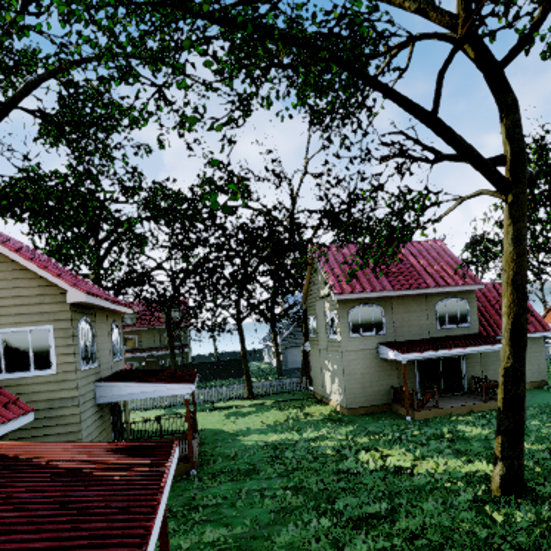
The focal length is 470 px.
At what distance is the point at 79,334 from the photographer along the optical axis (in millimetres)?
14759

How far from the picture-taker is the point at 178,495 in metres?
14.1

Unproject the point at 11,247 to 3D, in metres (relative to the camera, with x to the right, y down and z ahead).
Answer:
(-7.30, -0.64, 14.11)

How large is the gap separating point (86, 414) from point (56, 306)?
3.36 metres

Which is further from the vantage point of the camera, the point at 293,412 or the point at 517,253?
the point at 293,412

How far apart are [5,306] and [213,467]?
8.54 m

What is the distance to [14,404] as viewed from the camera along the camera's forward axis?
11.7m

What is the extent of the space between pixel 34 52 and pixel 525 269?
115 feet

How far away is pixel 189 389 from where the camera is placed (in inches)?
643

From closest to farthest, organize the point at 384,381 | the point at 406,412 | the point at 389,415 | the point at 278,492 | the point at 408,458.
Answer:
the point at 278,492, the point at 408,458, the point at 406,412, the point at 389,415, the point at 384,381

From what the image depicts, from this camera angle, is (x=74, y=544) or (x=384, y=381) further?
(x=384, y=381)

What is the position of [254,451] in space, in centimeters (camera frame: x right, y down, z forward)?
(-76, 706, 1814)

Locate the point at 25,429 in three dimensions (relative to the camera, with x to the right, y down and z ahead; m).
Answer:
(-7.02, 4.47, 13.67)

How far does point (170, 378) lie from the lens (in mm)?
17737

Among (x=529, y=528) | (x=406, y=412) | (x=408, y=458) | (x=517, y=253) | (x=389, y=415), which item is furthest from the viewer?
(x=389, y=415)

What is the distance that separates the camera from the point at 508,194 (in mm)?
12270

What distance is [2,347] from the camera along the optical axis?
13.9 m

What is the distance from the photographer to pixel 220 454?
1858cm

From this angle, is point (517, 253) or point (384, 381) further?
point (384, 381)

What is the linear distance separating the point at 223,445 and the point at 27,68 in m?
32.1

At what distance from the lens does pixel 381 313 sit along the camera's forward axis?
24718 millimetres

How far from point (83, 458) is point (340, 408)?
66.6 ft

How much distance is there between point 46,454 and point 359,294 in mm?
19271
